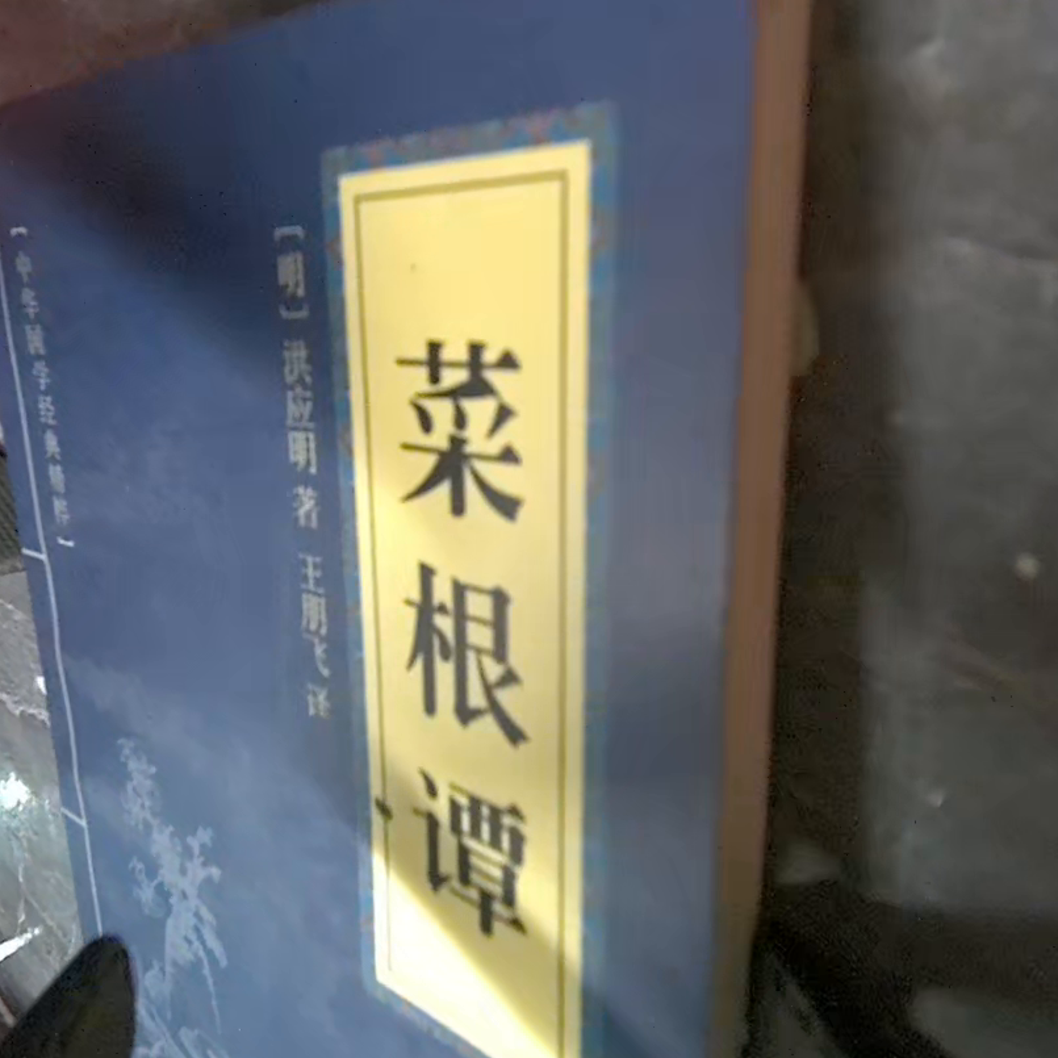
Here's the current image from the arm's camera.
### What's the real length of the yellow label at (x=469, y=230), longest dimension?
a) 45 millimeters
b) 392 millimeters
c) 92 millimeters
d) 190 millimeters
c

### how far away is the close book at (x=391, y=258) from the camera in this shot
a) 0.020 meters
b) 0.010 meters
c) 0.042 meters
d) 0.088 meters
d

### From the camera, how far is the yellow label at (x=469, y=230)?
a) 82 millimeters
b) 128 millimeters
a

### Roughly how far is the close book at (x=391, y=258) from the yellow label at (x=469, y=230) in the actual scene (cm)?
1.0 centimeters.

